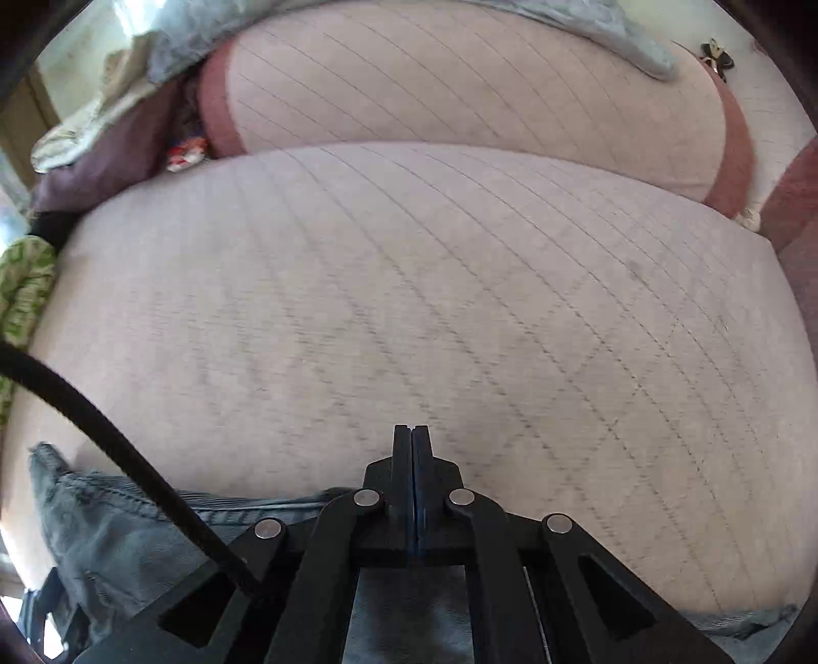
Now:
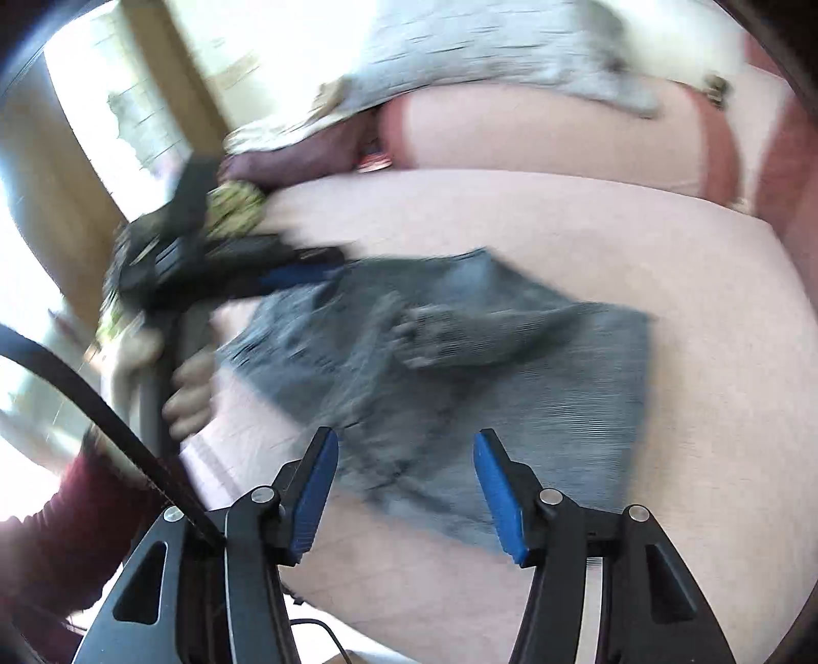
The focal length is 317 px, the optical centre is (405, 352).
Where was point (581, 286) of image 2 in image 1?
[587, 498]
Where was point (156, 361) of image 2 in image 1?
out of view
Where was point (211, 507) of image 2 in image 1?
out of view
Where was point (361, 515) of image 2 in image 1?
out of view
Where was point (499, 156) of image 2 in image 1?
[377, 118]
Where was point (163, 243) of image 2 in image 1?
out of view
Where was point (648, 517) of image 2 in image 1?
on the gripper
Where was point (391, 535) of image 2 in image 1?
out of view
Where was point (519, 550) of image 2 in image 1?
on the gripper
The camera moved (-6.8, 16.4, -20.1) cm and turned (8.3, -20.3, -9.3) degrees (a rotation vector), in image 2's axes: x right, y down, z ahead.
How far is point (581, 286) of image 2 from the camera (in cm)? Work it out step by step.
Same point in image 1: (587, 498)
Lens distortion: too large to triangulate
Depth by eye ≈ 27.4 cm
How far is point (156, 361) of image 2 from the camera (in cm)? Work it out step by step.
Same point in image 1: out of view, so can't triangulate
Depth by eye ≈ 15.0 cm
